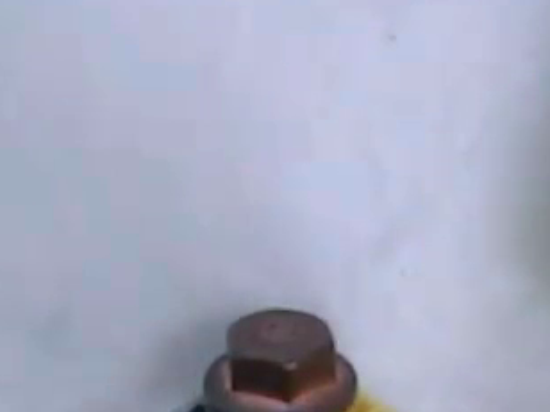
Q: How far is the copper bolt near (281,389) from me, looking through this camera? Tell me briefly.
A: 10.6 cm from the camera.
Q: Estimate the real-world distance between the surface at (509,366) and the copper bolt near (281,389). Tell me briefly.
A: About 4.3 cm, straight-line.
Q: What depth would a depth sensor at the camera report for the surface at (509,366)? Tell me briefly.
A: Close to 12.8 cm.
